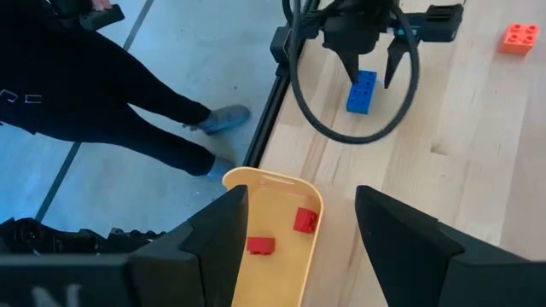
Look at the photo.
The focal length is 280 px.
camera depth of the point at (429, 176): 370mm
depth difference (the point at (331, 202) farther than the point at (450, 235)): 336mm
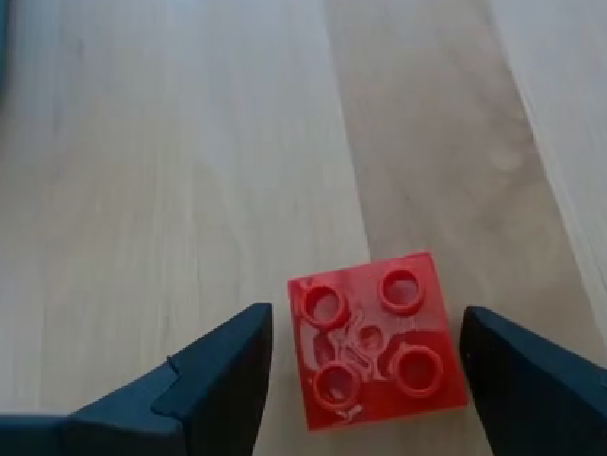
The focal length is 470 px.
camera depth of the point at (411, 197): 119mm
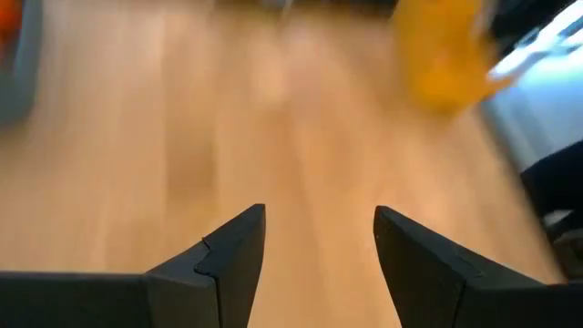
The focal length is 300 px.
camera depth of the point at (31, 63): 283mm
